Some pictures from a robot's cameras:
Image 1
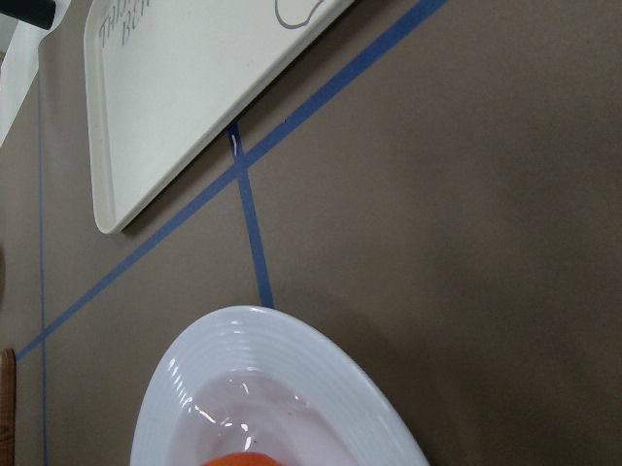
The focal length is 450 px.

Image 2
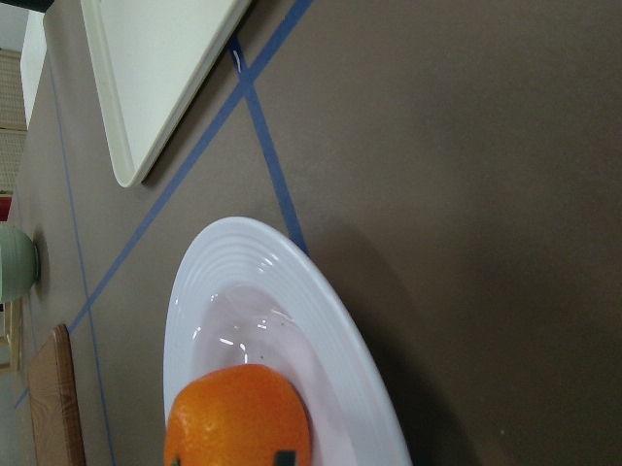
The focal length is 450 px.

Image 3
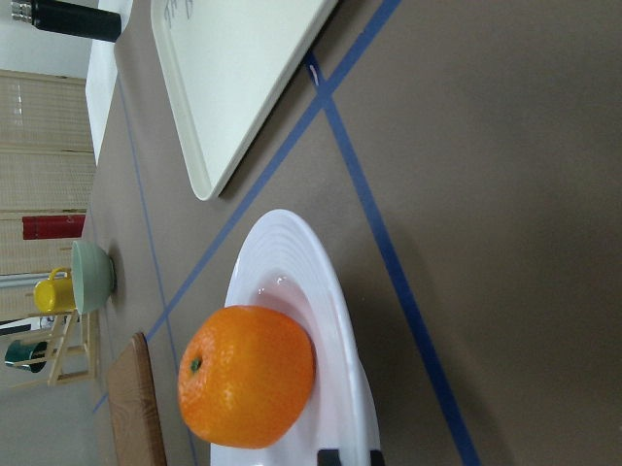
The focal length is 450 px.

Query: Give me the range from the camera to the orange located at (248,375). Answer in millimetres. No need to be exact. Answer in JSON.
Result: {"estimate_mm": 188}
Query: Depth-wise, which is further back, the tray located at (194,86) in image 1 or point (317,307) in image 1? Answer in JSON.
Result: {"estimate": "tray located at (194,86) in image 1"}
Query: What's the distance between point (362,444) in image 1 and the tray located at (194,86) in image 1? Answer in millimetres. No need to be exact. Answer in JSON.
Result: {"estimate_mm": 267}
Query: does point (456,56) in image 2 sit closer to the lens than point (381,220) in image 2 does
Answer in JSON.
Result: {"estimate": true}
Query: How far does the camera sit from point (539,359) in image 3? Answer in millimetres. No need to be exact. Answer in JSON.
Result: {"estimate_mm": 169}
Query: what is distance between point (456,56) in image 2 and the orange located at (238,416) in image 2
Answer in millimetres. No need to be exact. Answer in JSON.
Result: {"estimate_mm": 163}
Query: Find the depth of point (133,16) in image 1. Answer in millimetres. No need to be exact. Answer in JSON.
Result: {"estimate_mm": 421}
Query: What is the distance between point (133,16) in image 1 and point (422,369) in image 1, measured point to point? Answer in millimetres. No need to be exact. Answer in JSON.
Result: {"estimate_mm": 411}
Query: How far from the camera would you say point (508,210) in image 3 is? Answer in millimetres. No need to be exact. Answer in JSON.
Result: {"estimate_mm": 176}
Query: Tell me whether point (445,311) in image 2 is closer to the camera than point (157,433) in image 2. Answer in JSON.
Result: {"estimate": true}
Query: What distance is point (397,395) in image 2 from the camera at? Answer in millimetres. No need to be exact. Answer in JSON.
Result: {"estimate_mm": 183}
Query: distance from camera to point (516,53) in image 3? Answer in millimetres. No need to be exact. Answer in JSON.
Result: {"estimate_mm": 169}
